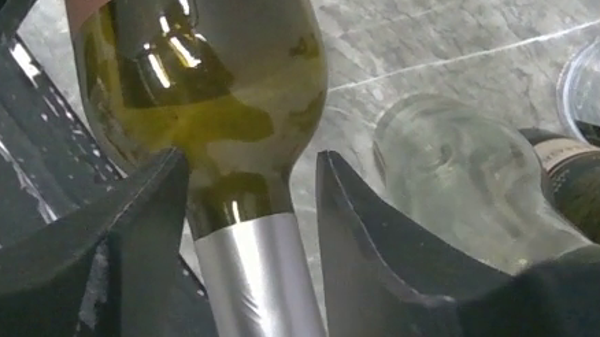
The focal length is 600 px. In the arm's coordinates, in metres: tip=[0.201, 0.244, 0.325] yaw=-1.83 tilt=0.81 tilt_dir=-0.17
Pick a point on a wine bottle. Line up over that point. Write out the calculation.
Wine bottle: pixel (188, 8)
Where the gripper would land: (251, 154)
Gap right in the picture ≈ -0.015 m
Gap up in the picture ≈ 0.037 m
Picture right, in the arm's axes = (cos(yaw), sin(yaw)) = (cos(-1.83), sin(-1.83)) = (-0.256, -0.967)
Picture up, in the arm's axes = (-sin(yaw), cos(yaw)) = (0.967, -0.256)
Move = gap right × picture right + gap up × picture up = -0.015 × (-0.256, -0.967) + 0.037 × (0.967, -0.256) = (0.040, 0.005) m
Goal = tip + move = (0.201, 0.244) + (0.040, 0.005) = (0.241, 0.249) m
Distance to move = √(0.040² + 0.005²) = 0.040 m
Lined up to begin with (within 0.02 m)? 0.040 ≥ 0.02, so no
